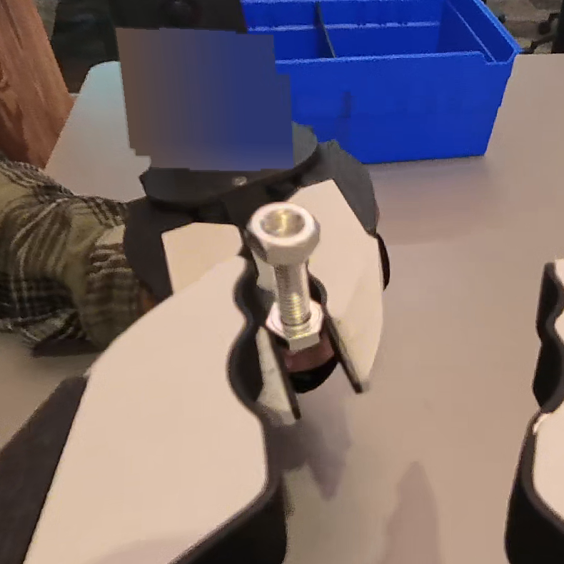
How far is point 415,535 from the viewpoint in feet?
0.91

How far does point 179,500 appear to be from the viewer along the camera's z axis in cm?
7.4

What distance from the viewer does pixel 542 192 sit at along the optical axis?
474 mm

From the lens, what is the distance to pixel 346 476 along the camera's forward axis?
0.30 metres

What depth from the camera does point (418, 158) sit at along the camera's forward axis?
518 millimetres

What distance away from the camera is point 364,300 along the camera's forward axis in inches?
6.91

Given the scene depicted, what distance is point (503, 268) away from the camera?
0.41 metres

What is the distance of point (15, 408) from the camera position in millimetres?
365

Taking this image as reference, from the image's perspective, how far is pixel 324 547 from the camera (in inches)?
11.01
